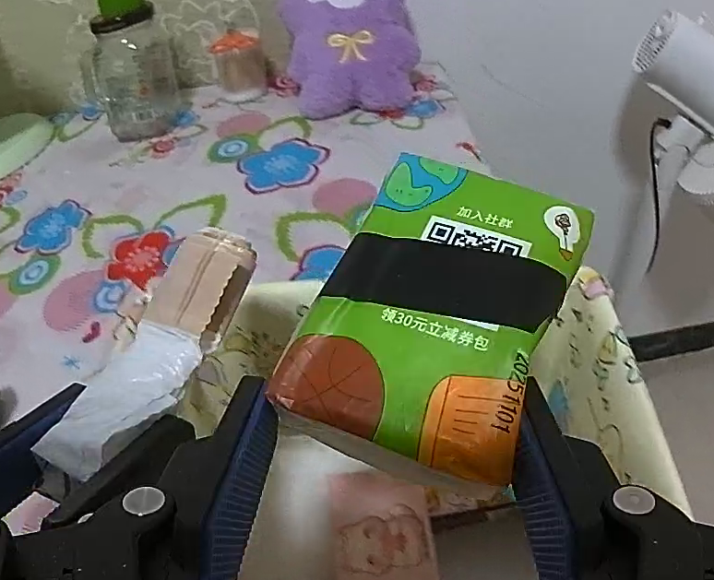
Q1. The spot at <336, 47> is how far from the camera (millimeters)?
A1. roughly 523 mm

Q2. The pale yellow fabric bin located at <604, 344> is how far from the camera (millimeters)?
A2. roughly 195 mm

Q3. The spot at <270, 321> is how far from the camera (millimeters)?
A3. roughly 231 mm

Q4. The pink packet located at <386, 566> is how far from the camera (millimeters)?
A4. roughly 200 mm

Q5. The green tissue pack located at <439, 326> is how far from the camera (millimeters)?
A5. roughly 109 mm

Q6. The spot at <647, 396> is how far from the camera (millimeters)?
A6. roughly 170 mm

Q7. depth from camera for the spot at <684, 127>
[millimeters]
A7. roughly 577 mm

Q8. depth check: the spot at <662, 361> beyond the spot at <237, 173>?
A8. yes

